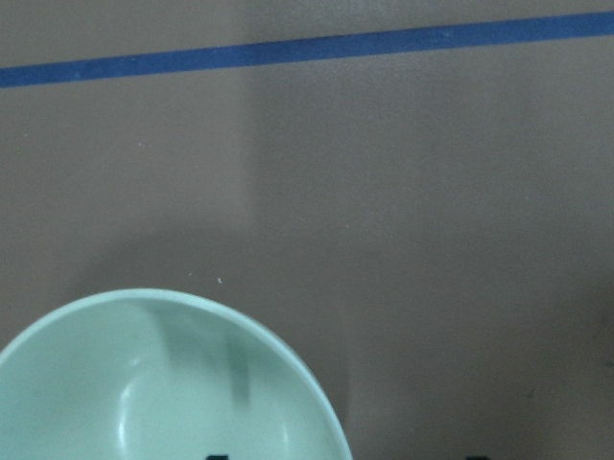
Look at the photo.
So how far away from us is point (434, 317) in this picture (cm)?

18.1 centimetres.

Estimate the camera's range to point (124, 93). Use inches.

8.0 inches.

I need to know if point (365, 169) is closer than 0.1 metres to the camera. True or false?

False.

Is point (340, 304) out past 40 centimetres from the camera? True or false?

False.

